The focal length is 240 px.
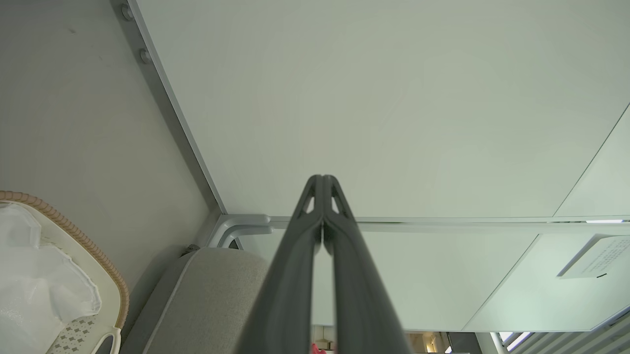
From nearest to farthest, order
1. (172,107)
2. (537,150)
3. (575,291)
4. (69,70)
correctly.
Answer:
(69,70), (537,150), (172,107), (575,291)

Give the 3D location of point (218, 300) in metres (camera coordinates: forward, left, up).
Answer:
(0.532, 0.220, -0.298)

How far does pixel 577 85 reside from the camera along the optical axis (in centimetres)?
50.4

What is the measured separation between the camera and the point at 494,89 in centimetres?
53.0

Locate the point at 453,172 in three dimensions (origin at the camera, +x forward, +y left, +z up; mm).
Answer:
(688, -394, -13)

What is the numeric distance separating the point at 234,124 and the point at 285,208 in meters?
0.35

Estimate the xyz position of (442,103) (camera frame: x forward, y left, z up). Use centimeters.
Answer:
(56.5, -29.9, 15.4)

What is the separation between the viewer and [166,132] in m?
0.69

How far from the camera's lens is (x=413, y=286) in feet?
3.65

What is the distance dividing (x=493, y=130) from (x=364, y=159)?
327 mm

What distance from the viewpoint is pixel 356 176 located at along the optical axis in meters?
0.73

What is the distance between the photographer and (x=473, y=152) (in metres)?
0.64

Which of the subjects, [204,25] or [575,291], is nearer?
[204,25]

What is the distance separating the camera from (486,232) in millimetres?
830

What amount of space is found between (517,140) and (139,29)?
967 millimetres

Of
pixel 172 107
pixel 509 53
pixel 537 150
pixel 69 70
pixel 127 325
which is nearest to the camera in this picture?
pixel 69 70

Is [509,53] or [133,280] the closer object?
[509,53]

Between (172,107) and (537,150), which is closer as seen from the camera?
(537,150)

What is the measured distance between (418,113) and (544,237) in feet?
2.37

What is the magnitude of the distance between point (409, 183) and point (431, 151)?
0.13m

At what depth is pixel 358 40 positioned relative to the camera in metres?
0.50

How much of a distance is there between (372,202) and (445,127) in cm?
32.3

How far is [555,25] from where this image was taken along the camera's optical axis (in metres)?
0.44
